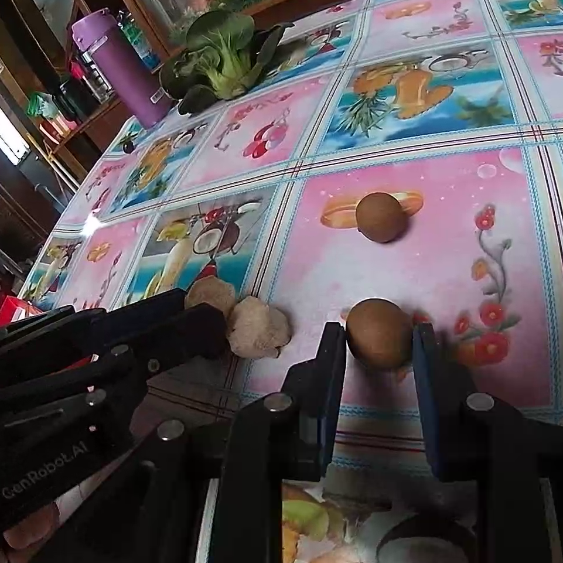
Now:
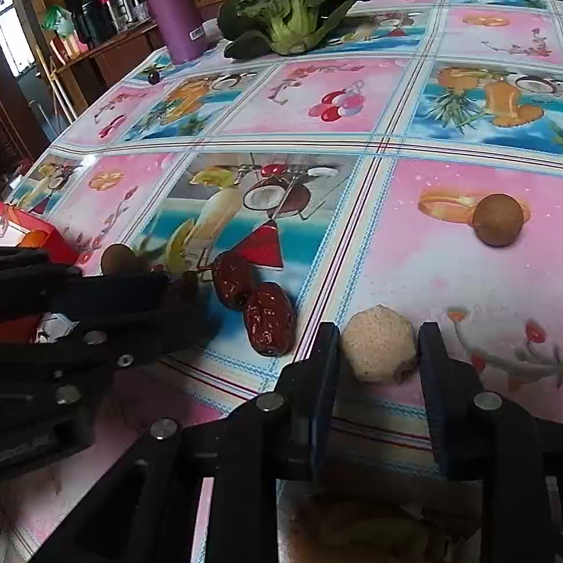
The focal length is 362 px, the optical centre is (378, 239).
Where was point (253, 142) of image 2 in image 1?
[201, 192]
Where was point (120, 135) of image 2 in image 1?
[107, 208]
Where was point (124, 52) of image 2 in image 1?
[111, 120]
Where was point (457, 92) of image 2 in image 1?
[369, 95]
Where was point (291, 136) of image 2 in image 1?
[229, 180]
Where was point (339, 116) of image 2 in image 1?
[266, 150]
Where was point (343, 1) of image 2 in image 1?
[268, 34]
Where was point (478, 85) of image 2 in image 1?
[391, 81]
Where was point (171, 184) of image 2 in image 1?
[144, 244]
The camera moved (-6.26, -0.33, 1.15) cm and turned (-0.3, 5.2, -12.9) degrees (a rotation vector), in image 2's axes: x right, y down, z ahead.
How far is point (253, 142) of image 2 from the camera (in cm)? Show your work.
Match in image 1: (201, 192)
Lens distortion: too large to triangulate
Estimated depth: about 23.1 cm
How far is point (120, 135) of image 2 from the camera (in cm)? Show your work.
Match in image 1: (107, 208)
Lens distortion: too large to triangulate
Estimated depth: about 29.3 cm
